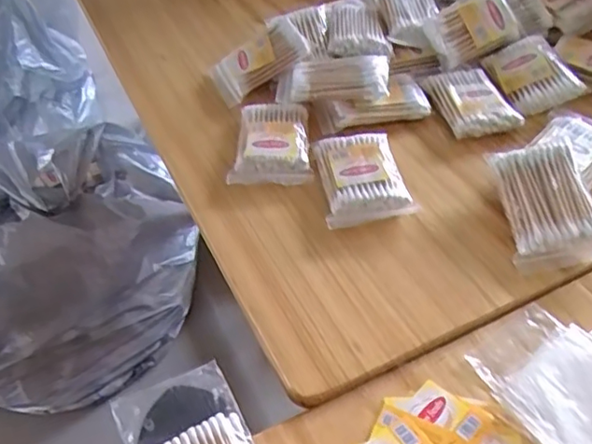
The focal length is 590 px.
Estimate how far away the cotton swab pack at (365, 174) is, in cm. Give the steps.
Edge pixels: (327, 225), (418, 206)
True span: about 6.9 cm
Apparent span = sqrt((418 - 327)^2 + (225 - 206)^2) = 93 px
Depth = focal length * true span / apparent span = 590 * 6.9 / 93 = 43.8 cm
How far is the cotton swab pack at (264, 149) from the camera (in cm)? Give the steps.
Edge pixels: (226, 177), (313, 177)
True span: about 7.0 cm
Apparent span = 313 - 226 = 87 px
Depth = focal length * true span / apparent span = 590 * 7.0 / 87 = 47.5 cm
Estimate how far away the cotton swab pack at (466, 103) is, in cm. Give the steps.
Edge pixels: (420, 82), (524, 122)
True span: about 9.2 cm
Apparent span = sqrt((524 - 420)^2 + (122 - 82)^2) = 111 px
Depth = focal length * true span / apparent span = 590 * 9.2 / 111 = 48.9 cm
